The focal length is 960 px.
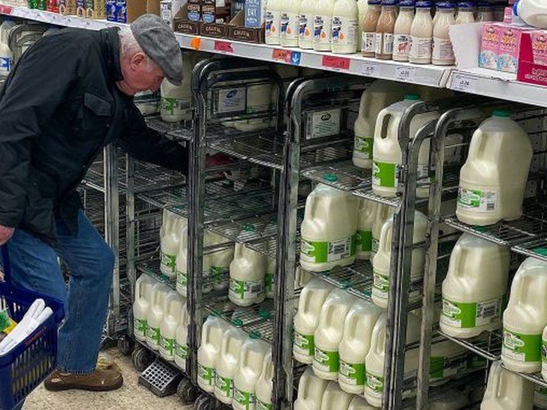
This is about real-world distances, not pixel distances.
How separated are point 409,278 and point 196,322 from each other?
50.1 inches

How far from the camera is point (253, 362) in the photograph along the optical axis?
12.5 feet

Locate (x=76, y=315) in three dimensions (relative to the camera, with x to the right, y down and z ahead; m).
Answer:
(-0.83, 0.46, 3.99)

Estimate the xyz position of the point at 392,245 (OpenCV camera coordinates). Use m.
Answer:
(0.37, 0.13, 2.99)

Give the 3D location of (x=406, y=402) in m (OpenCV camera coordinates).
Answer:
(0.45, 0.67, 3.24)

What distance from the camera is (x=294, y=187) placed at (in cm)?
339

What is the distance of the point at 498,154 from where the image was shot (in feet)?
9.18

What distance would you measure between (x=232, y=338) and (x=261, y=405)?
299 millimetres

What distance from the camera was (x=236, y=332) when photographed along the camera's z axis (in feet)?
12.8

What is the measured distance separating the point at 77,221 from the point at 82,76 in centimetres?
69

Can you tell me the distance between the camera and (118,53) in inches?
135

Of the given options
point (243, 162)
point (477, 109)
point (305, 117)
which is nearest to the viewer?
point (477, 109)

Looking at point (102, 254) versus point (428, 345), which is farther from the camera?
point (102, 254)

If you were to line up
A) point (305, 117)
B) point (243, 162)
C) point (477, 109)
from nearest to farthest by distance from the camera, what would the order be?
point (477, 109)
point (305, 117)
point (243, 162)

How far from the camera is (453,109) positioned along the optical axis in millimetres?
2780

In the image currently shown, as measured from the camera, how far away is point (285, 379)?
11.9 feet

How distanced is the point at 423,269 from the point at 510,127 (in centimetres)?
55

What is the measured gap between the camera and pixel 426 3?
2890 mm

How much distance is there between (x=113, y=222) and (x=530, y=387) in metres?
2.17

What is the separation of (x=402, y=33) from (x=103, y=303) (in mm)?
1819

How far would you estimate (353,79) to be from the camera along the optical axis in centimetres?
348

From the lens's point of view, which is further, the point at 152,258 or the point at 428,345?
the point at 152,258

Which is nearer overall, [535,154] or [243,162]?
[535,154]
